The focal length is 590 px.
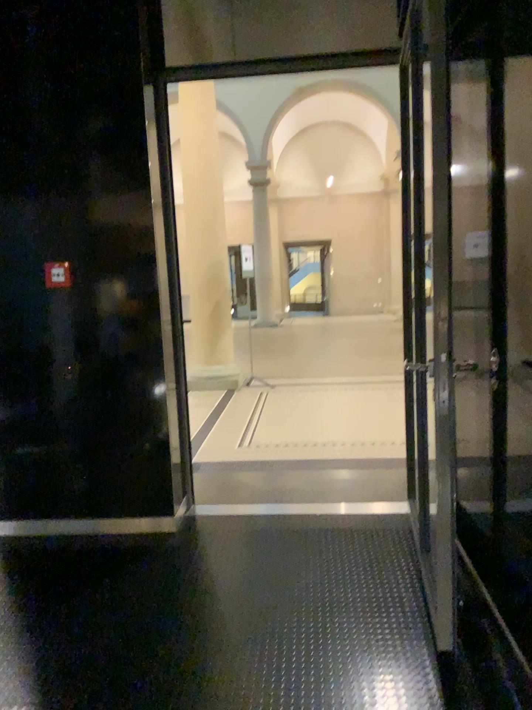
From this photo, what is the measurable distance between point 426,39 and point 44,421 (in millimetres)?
2706

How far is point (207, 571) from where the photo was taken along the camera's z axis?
2877 mm

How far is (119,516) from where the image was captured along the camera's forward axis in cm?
335

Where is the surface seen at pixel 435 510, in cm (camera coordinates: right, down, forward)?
(60, 57, 207)

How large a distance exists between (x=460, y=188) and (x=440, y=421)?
1.15 metres

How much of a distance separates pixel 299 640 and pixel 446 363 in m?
1.24

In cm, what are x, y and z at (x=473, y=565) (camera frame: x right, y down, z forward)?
(95, 100, 269)

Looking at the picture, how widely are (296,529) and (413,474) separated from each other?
2.36 ft

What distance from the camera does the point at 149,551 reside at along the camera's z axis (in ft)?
10.2

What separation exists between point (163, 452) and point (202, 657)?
1215 millimetres

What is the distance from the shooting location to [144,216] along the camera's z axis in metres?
3.14

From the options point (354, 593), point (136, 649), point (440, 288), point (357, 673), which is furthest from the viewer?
point (354, 593)

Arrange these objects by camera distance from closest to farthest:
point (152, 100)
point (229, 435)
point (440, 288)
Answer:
point (440, 288) < point (152, 100) < point (229, 435)

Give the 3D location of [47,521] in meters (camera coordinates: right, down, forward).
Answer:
(-1.24, 0.99, 3.36)

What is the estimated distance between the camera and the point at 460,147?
8.77ft

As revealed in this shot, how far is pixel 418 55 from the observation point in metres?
2.54

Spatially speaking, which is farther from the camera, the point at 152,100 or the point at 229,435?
the point at 229,435

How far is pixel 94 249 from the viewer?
3.14 metres

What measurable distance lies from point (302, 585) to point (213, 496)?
125cm

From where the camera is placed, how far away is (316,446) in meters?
4.61

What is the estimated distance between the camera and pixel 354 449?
4516 millimetres

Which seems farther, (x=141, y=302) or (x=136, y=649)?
(x=141, y=302)
